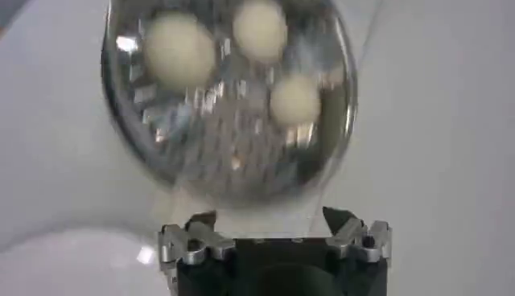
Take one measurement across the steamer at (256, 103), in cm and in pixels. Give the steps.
Physical size ~ 29.0 cm
Edges: (108, 103), (356, 103)
Size in pixels = 356 - 108 = 248 px
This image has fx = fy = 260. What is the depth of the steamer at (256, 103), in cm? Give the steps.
Depth = focal length * physical size / size in pixels = 260 * 29.0 / 248 = 30.4 cm
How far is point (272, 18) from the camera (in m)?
0.309
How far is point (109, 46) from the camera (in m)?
0.237
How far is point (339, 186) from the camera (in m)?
0.592
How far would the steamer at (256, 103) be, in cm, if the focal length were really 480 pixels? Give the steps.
Depth = focal length * physical size / size in pixels = 480 * 29.0 / 248 = 56.1 cm
